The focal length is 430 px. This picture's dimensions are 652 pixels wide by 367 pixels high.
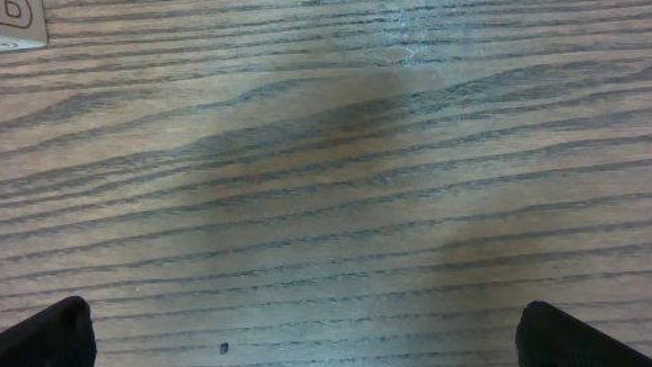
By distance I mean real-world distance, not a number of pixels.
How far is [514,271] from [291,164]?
89 millimetres

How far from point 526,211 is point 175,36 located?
13.8cm

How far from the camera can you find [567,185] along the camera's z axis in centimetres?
14.8

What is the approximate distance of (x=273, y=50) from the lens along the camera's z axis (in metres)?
0.144

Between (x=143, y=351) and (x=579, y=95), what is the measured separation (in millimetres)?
189

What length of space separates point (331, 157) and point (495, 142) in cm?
5.6

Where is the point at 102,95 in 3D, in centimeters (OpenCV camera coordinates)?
(-8.1, -3.2, 15.1)

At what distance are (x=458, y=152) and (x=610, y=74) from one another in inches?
2.15

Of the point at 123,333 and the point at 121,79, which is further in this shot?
the point at 123,333

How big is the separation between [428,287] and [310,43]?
9.7cm

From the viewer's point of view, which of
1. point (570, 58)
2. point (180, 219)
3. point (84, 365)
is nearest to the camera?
point (84, 365)

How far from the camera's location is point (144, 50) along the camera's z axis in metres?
0.147

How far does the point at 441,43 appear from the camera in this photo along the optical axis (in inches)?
5.54

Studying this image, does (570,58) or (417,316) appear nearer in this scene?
(570,58)

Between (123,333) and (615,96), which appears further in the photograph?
(123,333)

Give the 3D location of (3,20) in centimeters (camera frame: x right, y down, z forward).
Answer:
(-10.2, -5.1, 12.8)

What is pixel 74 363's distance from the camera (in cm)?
8.5

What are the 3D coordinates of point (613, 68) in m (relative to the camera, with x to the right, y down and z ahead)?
(0.094, -0.038, 0.139)

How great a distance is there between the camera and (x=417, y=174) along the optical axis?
0.493 ft

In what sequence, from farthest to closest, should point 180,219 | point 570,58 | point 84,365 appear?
point 180,219
point 570,58
point 84,365

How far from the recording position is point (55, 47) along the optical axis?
0.488 feet

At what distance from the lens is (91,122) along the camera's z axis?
0.505 ft

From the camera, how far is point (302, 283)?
0.162m
